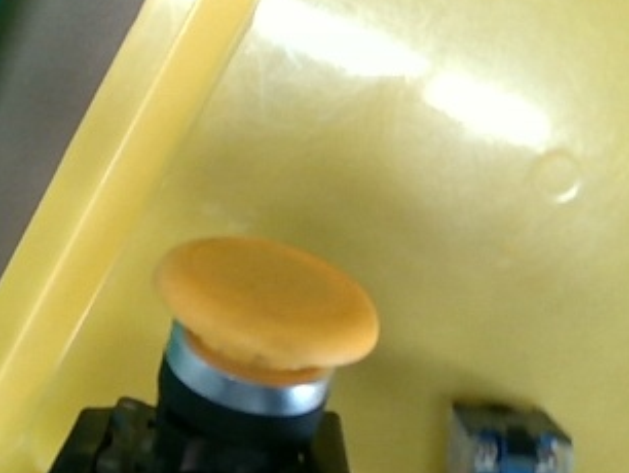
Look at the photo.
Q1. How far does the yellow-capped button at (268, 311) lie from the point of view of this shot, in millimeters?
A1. 143

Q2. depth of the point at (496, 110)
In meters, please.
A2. 0.247

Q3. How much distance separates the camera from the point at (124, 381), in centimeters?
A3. 26.7

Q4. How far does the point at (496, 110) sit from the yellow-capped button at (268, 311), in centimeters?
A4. 13.3

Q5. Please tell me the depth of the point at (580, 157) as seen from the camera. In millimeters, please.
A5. 249

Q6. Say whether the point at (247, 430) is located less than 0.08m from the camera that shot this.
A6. no

